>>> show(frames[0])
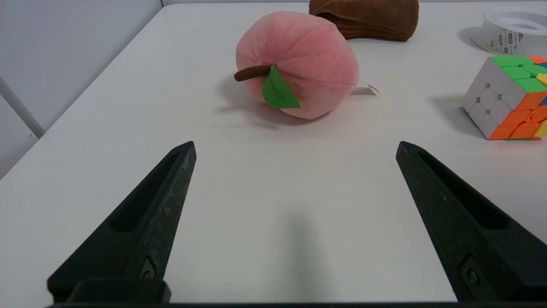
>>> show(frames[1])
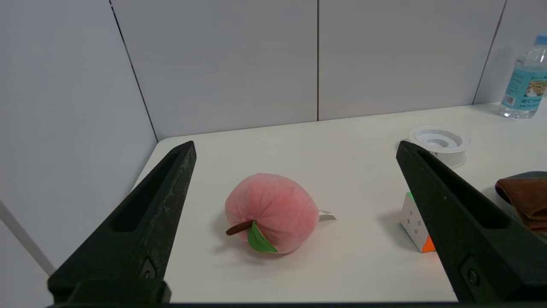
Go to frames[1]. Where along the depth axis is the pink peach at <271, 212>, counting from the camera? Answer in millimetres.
324 millimeters

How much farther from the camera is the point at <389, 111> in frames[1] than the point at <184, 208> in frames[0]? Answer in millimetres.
482 millimeters

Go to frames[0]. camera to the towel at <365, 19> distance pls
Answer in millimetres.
392 millimeters

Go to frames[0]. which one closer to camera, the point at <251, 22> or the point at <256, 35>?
The point at <256, 35>

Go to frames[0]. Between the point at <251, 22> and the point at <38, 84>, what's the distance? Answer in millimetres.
332 millimeters

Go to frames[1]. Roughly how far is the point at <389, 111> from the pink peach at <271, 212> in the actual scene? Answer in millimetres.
505 millimeters

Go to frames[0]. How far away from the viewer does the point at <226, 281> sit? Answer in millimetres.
171 millimeters

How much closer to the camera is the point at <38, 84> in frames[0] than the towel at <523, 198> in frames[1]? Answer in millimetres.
71 millimeters

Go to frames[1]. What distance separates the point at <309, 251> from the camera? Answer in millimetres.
358 millimeters

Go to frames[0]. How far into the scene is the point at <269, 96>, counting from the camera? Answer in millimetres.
248 millimeters

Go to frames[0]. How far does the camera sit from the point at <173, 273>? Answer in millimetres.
174 millimeters

